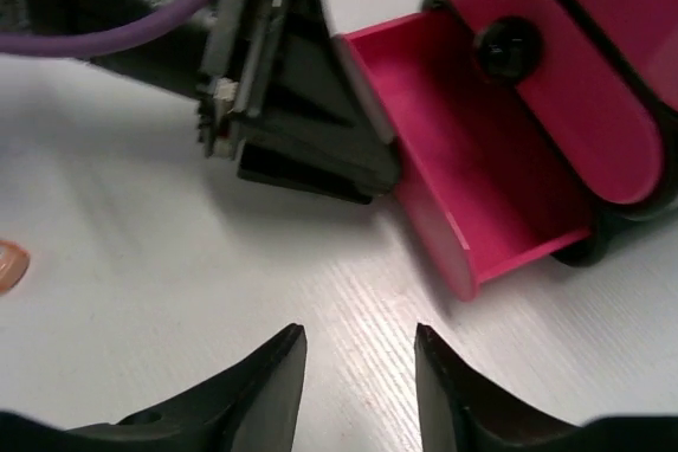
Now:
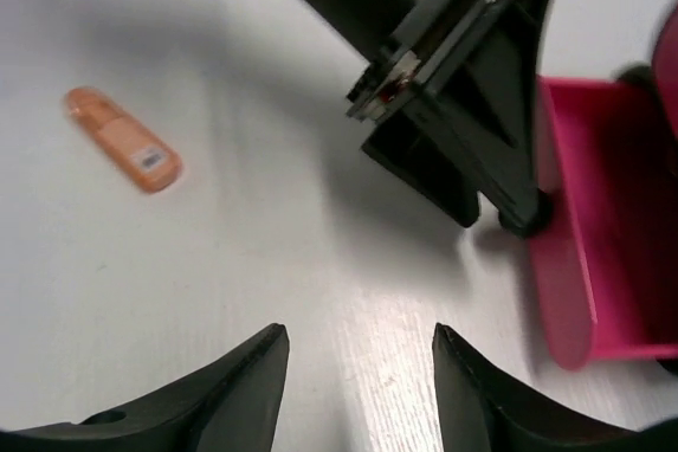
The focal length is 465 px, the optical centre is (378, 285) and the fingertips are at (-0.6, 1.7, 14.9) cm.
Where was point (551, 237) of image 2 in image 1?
[413, 183]
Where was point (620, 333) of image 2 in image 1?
[509, 245]
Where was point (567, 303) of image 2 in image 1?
[443, 238]
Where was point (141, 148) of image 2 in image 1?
out of view
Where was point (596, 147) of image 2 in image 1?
[431, 81]
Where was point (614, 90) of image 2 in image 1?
[424, 19]
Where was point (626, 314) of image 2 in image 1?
[508, 223]
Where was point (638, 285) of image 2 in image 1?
[511, 194]
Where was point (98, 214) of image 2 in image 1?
out of view
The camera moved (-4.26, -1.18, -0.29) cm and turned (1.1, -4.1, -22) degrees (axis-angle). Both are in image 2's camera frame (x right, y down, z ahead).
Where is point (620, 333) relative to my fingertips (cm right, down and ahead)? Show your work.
Same point in image 1: (509, 245)
Lens distortion: small
Corrected for the turn = (509, 245) rotated by (-1.1, 4.1, 22) degrees = (549, 312)
Disparity in x = 549 − 620 = -71 px
Pixels from centre = 549 − 378 = 171 px
Depth = (focal length × move right − pixels from centre × move ahead) ÷ disparity = (465 × (-4.26) − 171 × (-0.29)) ÷ (-71) = (-1980.9 − (-49.59)) ÷ (-71) = -1931.31 ÷ (-71) = 27.2 cm
Right of the camera = (x − centre x) × depth ÷ focal length = (620 − 378) × 27.2 ÷ 465 = 14.2 cm
Down from the camera = (y − centre y) × depth ÷ focal length = (333 − 285) × 27.2 ÷ 465 = 2.8 cm
From the fingertips = (right, down, depth) − fingertips = (14.2, 2.8, 27.2) − (-0.6, 1.7, 14.9) = (14.8, 1.1, 12.3) cm
Between the fingers? no
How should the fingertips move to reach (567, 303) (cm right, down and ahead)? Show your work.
Same point in image 1: (443, 238)
Lens distortion: small
Corrected for the turn = (443, 238) rotated by (-1.1, 4.1, 22) degrees = (488, 281)
Disparity in x = 488 − 567 = -79 px
Pixels from centre = 488 − 378 = 110 px
Depth = (focal length × move right − pixels from centre × move ahead) ÷ disparity = (465 × (-4.26) − 110 × (-0.29)) ÷ (-79) = (-1980.9 − (-31.9)) ÷ (-79) = -1949 ÷ (-79) = 24.7 cm
Right of the camera = (x − centre x) × depth ÷ focal length = (567 − 378) × 24.7 ÷ 465 = 10.0 cm
Down from the camera = (y − centre y) × depth ÷ focal length = (303 − 285) × 24.7 ÷ 465 = 1.0 cm
From the fingertips = (right, down, depth) − fingertips = (10.0, 1.0, 24.7) − (-0.6, 1.7, 14.9) = (10.6, -0.7, 9.8) cm
Between the fingers? no
